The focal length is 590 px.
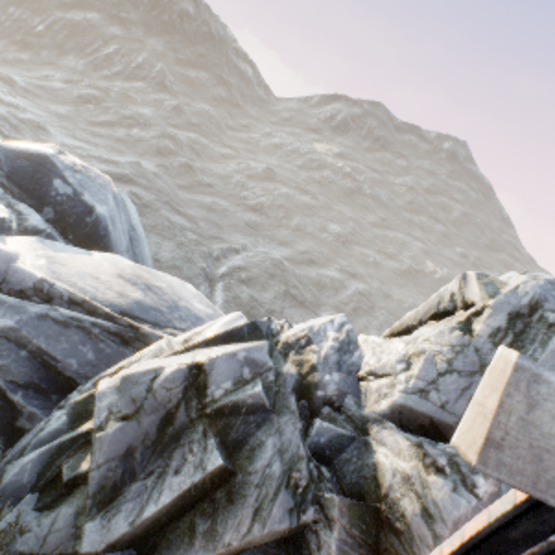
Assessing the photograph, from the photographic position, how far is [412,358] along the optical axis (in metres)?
9.71

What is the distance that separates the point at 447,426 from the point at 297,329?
350 centimetres

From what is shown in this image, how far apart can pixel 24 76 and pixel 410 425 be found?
69186mm

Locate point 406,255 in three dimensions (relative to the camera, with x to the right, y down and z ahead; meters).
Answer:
(15.73, -3.02, 71.85)

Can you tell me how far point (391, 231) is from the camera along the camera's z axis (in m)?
78.6

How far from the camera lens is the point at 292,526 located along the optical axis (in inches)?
337

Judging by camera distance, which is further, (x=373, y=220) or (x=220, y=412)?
(x=373, y=220)

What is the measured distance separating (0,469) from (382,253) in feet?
200

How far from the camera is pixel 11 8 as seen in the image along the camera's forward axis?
248ft

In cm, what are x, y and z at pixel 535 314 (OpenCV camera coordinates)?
(413, 54, 954)

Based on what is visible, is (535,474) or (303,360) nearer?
(535,474)

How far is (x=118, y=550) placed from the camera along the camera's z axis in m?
8.92

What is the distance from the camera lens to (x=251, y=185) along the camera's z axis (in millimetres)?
66666

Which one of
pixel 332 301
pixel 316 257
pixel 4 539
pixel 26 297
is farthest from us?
pixel 316 257

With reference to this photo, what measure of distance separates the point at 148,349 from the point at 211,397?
9.90 feet

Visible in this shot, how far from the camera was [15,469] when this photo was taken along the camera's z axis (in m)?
10.2

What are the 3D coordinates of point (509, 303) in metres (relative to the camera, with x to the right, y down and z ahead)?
(3.78, 0.37, 9.68)

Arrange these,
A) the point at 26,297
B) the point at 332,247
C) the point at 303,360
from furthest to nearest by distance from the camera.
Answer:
the point at 332,247 > the point at 26,297 > the point at 303,360

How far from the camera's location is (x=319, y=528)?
8606mm

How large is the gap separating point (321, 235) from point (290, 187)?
1140cm

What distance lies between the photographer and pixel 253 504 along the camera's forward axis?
28.5ft

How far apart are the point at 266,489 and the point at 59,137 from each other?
4881 cm
